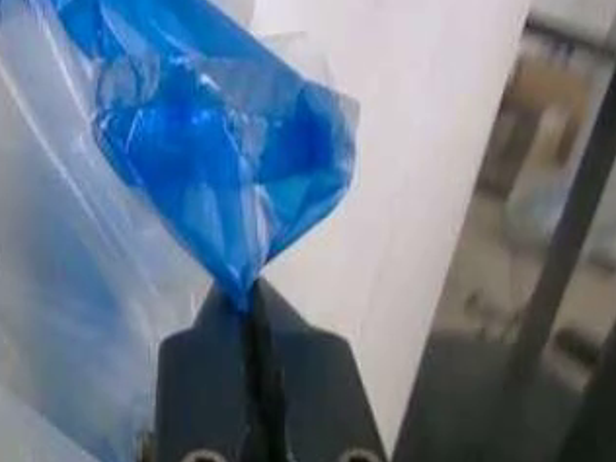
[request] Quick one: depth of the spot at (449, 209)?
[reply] ~59.2 cm
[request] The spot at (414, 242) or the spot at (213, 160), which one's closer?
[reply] The spot at (213, 160)
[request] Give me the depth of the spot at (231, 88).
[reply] ~13.0 cm
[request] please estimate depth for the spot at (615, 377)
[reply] ~69.1 cm
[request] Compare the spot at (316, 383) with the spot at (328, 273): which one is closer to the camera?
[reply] The spot at (316, 383)
